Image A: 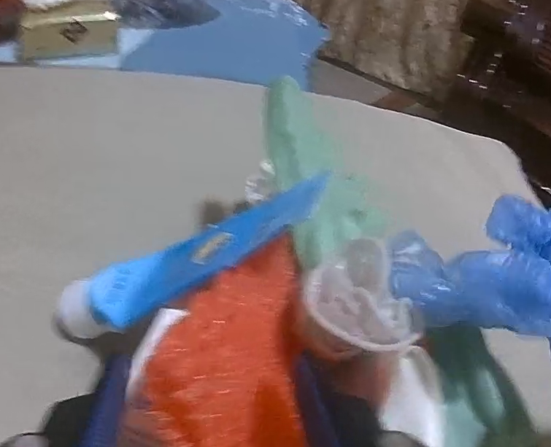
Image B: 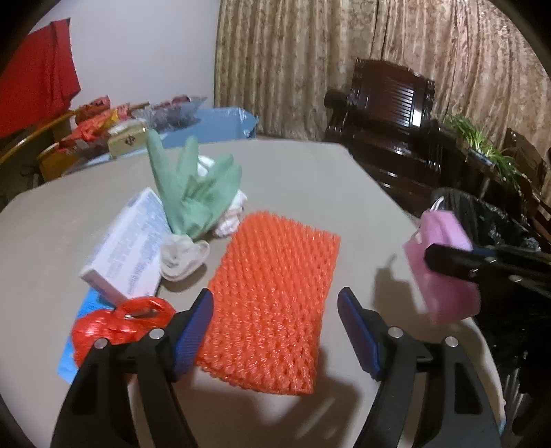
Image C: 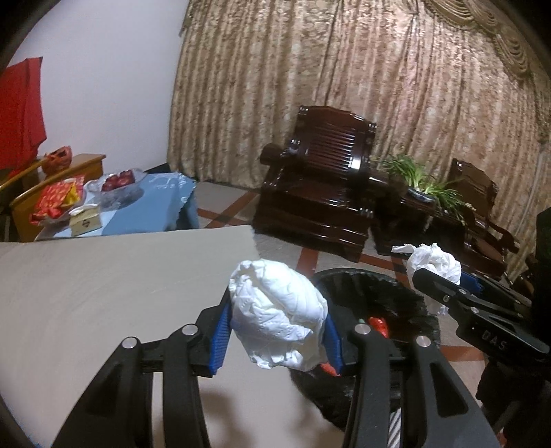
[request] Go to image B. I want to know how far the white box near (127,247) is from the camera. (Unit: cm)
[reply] Its depth is about 13.2 centimeters.
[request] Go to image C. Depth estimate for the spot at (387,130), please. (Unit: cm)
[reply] 156.5 centimeters or so.
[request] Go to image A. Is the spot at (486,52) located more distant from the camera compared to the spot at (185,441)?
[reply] Yep
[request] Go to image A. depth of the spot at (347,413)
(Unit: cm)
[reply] Roughly 8.9 centimeters.
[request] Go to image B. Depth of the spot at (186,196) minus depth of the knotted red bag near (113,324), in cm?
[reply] It's 8.7 centimeters deeper.
